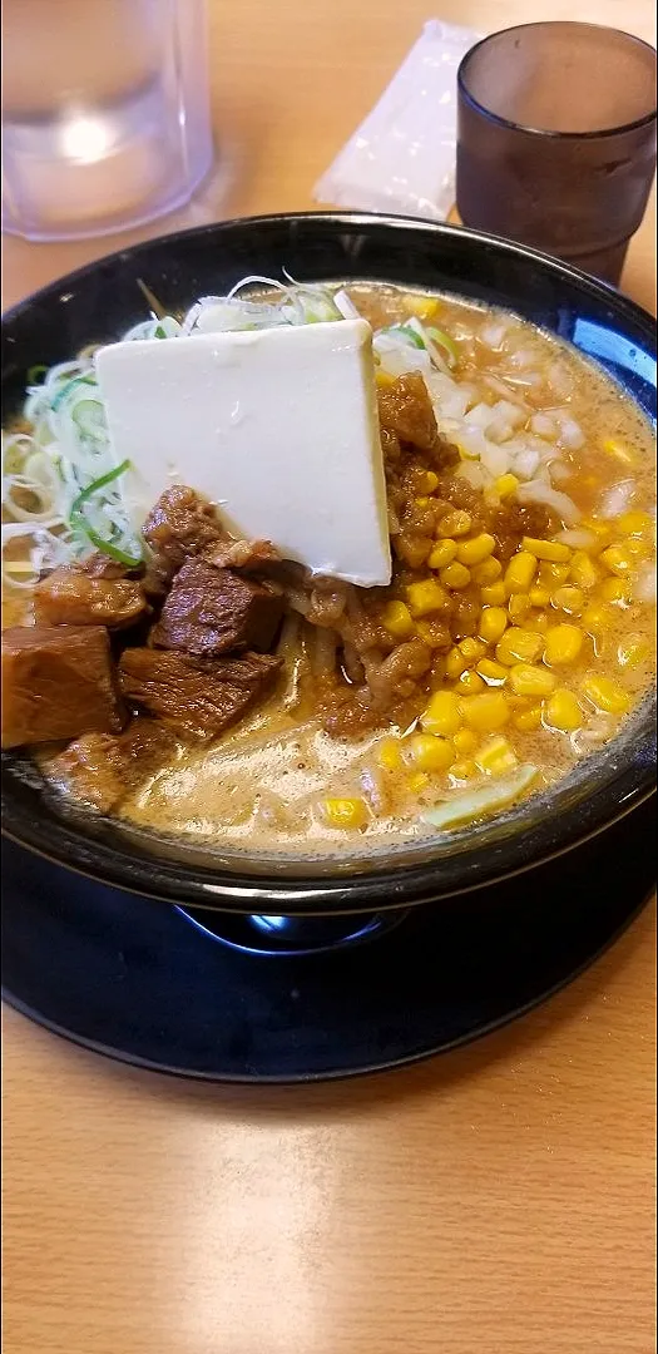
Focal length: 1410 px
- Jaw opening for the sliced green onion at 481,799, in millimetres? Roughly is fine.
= 7
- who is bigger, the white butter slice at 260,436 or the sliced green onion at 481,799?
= white butter slice
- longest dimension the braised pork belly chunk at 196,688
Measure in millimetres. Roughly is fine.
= 40
